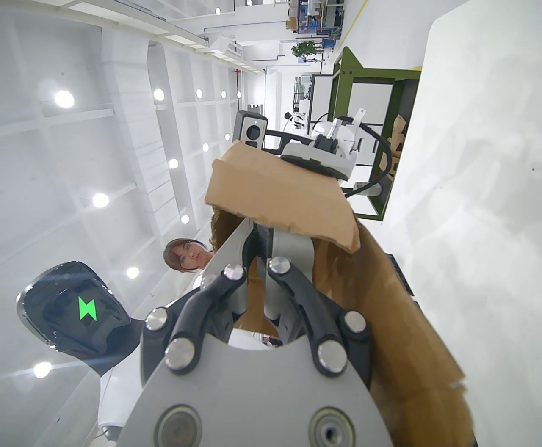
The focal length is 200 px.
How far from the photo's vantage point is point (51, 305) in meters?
0.364

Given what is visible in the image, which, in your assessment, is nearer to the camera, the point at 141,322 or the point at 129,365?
the point at 129,365

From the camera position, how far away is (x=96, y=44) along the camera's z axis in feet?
10.460

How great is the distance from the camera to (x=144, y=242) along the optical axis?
4.481 m

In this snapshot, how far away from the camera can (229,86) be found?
6377mm

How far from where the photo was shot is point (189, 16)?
13.418 ft

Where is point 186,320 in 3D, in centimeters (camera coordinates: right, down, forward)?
(-2.6, 3.5, 6.5)

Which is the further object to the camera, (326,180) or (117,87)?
(117,87)

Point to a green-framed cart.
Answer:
(369,139)

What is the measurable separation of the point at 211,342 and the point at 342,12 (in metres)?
5.618

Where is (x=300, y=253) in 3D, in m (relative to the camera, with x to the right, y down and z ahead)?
(0.016, 0.019, 0.098)

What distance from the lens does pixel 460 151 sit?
0.335 m

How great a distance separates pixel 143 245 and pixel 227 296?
5.147 meters

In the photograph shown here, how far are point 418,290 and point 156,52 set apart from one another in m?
5.697

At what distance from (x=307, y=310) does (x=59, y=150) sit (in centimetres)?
451.7

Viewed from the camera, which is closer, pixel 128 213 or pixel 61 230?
pixel 61 230

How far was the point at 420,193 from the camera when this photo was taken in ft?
1.500

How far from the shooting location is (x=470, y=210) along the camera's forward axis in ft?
1.025
